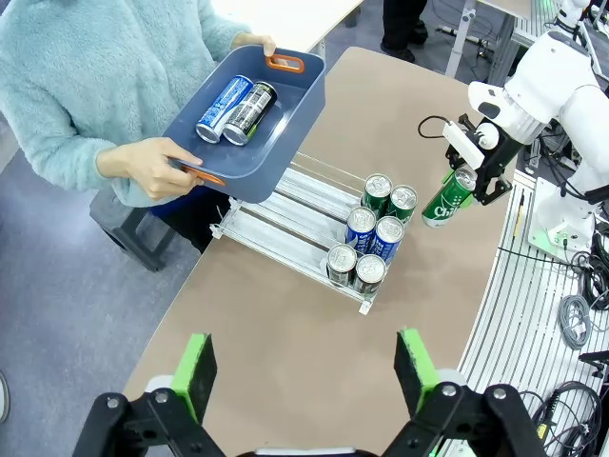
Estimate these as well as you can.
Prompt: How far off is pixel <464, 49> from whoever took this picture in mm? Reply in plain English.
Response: The camera is separated from pixel <464, 49> by 2283 mm.

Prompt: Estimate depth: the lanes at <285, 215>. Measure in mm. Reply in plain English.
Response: The lanes at <285, 215> sits 763 mm from the camera.

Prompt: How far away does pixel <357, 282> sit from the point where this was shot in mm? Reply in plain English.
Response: In this image, the depth of pixel <357, 282> is roughly 614 mm.

